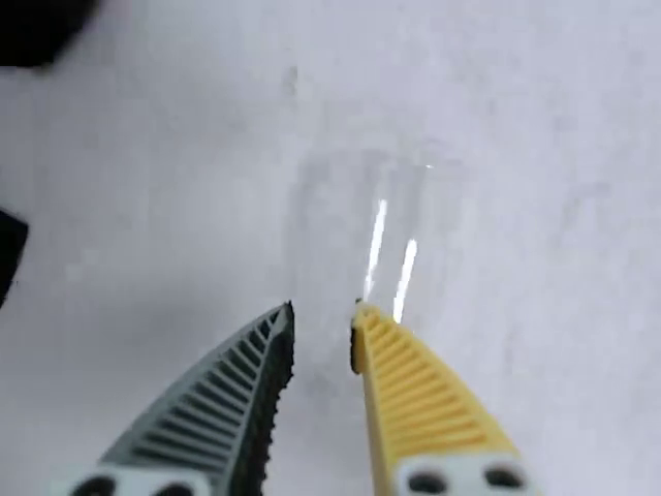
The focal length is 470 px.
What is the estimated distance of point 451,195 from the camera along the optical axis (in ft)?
0.65

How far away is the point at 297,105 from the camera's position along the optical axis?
194mm

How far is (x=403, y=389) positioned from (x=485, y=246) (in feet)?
0.37

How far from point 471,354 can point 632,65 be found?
136mm

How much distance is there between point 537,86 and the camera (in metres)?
0.19

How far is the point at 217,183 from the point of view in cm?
20.1

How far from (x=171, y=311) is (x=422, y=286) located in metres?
0.11

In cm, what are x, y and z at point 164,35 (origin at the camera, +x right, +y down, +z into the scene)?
(-6.8, -8.7, 19.1)

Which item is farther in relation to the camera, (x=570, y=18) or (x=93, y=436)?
(x=93, y=436)

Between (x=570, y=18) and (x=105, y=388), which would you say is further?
(x=105, y=388)

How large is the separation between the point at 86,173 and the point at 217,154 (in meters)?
0.06

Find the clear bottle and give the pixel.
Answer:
[387,243]

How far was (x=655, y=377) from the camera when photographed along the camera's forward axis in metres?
0.20

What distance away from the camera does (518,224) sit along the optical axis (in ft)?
0.65

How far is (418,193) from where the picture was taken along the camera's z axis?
0.648 feet

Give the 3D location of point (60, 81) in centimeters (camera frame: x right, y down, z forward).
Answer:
(-11.4, -7.1, 19.7)

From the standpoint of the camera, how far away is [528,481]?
7.7 centimetres
